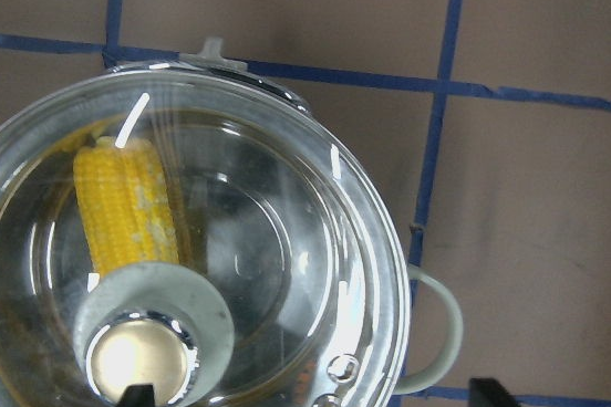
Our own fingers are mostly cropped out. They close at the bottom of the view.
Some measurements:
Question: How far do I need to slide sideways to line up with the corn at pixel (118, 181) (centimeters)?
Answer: With respect to the gripper tips, the lateral displacement of the corn at pixel (118, 181) is 9.6 cm to the left.

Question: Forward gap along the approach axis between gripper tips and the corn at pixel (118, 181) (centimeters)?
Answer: Moving straight along its axis, the tool tip reaches the level of the corn at pixel (118, 181) after 13.0 cm.

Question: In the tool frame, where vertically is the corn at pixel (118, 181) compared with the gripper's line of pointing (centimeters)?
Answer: For the arm to point straight at the corn at pixel (118, 181), its up/down shift in the gripper's own frame is 6.1 cm up.

